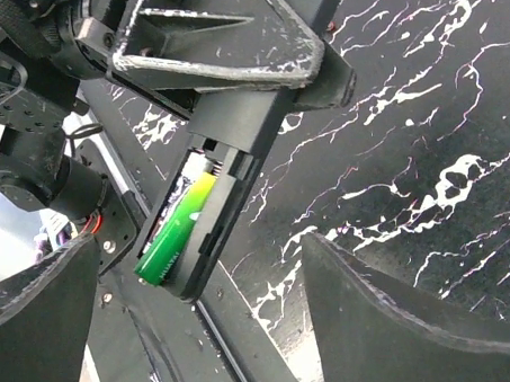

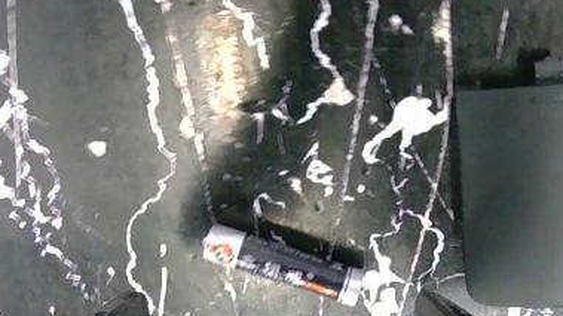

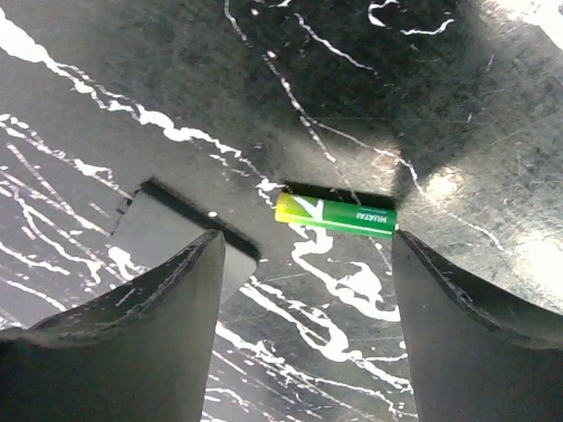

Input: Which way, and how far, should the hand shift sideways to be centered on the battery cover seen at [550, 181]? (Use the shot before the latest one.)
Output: right 2.4 in
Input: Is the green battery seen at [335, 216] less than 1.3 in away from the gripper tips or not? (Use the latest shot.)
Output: yes
